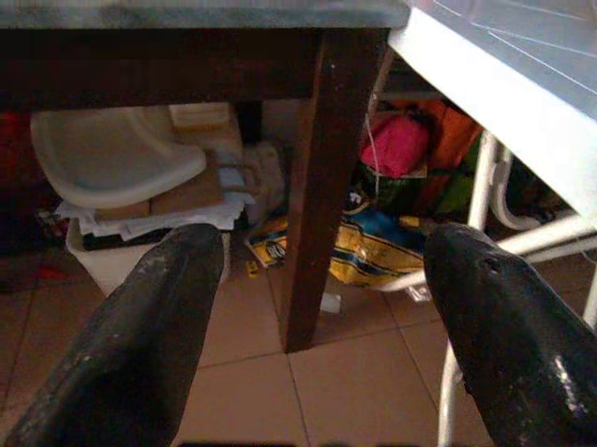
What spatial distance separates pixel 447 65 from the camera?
283 mm

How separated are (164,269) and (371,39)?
1.094 ft

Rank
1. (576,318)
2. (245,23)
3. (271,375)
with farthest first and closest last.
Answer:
1. (271,375)
2. (245,23)
3. (576,318)

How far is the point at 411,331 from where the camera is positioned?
2.798ft

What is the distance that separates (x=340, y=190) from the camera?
0.472 metres

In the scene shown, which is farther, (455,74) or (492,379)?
(455,74)

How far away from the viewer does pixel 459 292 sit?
79mm

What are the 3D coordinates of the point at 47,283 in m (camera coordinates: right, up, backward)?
(-0.565, -0.136, -0.839)

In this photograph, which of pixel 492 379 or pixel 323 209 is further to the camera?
pixel 323 209

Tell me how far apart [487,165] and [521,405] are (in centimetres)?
54.3

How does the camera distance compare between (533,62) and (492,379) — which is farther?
(533,62)

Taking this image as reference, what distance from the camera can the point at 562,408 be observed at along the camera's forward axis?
0.179 feet

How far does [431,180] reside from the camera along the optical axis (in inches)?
41.93

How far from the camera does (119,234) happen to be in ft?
2.360

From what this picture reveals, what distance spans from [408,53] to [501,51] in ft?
0.312

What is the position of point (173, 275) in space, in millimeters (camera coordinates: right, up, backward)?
(-23, -10, -70)

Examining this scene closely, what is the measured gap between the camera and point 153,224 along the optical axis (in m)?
0.718

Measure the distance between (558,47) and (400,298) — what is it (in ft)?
2.322

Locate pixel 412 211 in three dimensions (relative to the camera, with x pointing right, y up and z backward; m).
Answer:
(0.335, 0.033, -1.149)

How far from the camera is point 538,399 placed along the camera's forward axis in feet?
0.187

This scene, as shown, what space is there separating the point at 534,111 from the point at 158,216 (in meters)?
0.653

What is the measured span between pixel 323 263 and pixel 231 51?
35.3cm

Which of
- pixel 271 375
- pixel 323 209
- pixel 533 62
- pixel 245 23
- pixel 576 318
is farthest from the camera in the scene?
pixel 271 375
